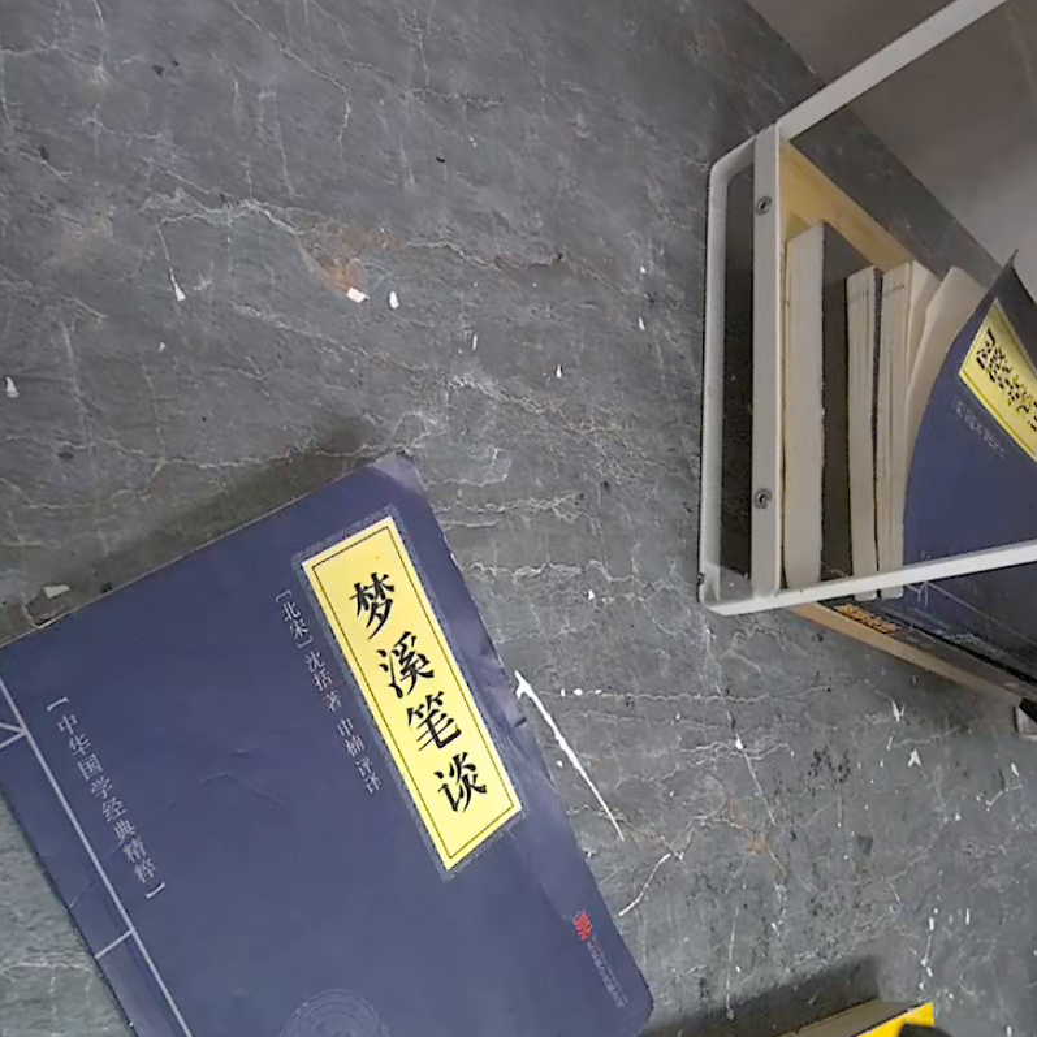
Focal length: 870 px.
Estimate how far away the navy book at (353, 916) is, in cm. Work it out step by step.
Physical size ≈ 13.2 cm
Endpoints: (136, 1034), (561, 804)
Apparent size = √((561 − 136)² + (1034 − 804)²) = 483 px
Distance = focal length × physical size ÷ apparent size = 870 × 13.2 ÷ 483 = 23.8 cm
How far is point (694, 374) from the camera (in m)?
0.379
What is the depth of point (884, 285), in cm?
35.0
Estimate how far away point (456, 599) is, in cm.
26.3
